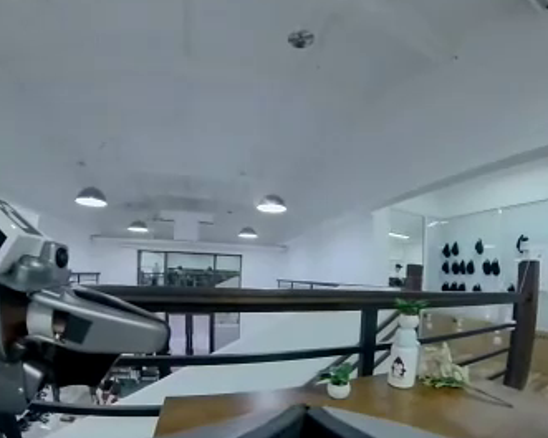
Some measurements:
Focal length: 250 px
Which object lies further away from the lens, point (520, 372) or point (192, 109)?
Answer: My answer is point (192, 109).
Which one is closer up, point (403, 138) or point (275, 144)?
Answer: Pretty sure it's point (403, 138).
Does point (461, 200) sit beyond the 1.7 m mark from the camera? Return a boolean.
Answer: true
